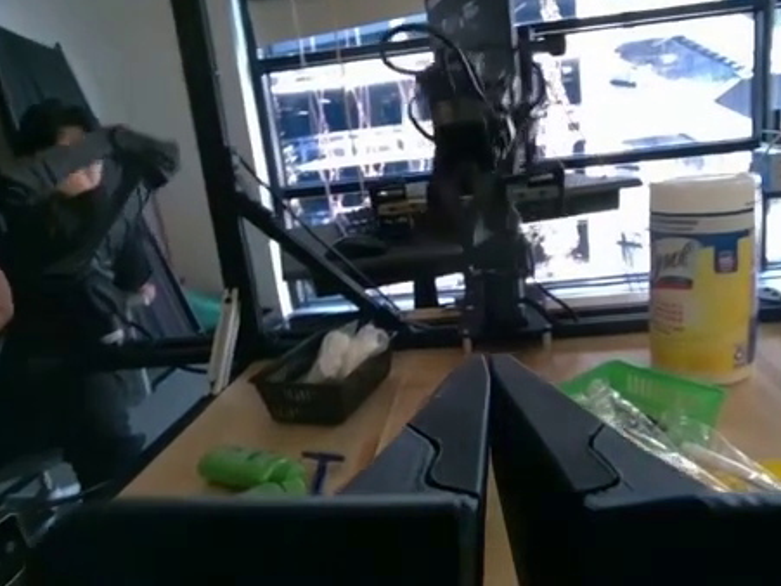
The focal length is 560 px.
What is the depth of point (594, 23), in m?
3.400
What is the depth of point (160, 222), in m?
3.454
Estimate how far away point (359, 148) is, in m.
3.557
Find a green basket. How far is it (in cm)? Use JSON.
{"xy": [662, 392], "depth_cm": 49.2}
